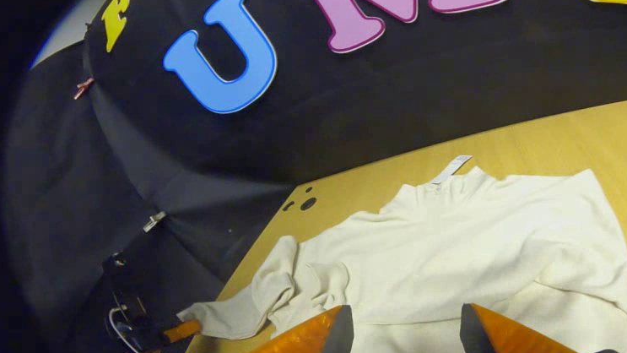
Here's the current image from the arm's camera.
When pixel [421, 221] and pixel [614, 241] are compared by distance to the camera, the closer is pixel [614, 241].
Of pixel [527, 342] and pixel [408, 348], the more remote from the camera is pixel [408, 348].
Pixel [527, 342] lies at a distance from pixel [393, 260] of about 33.6 cm.
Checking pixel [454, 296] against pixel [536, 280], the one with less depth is pixel [536, 280].
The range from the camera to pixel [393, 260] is 39.0 cm.
